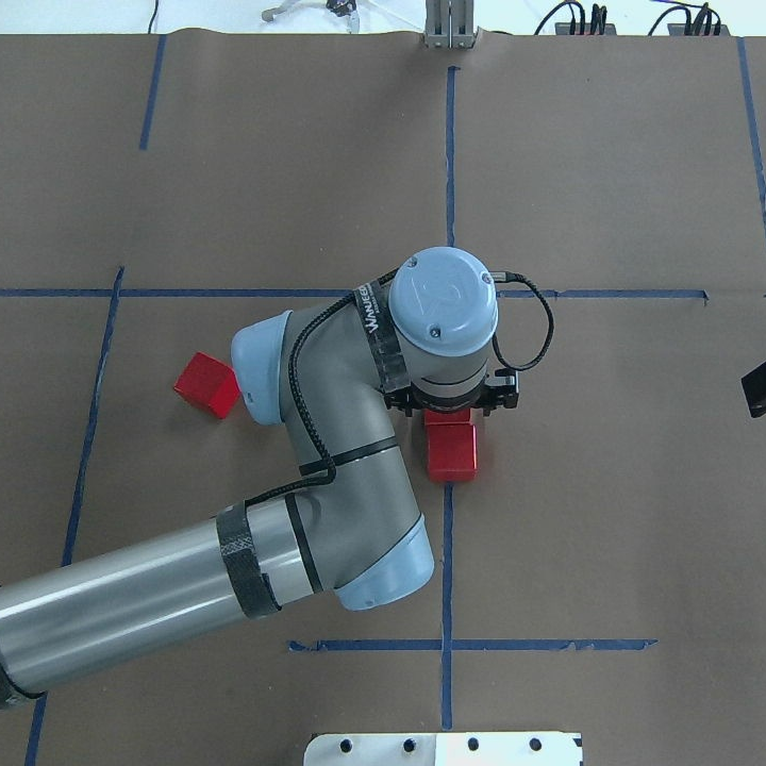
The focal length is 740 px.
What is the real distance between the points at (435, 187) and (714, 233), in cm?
35.6
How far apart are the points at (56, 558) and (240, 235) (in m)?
0.422
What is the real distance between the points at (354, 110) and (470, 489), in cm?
53.4
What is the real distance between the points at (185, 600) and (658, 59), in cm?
91.6
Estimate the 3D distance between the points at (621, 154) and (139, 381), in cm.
66.0
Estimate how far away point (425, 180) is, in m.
0.951
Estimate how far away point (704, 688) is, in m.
0.743
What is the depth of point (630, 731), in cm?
73.2
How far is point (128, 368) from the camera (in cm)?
85.8
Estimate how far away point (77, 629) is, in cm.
47.4
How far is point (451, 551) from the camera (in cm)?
78.9
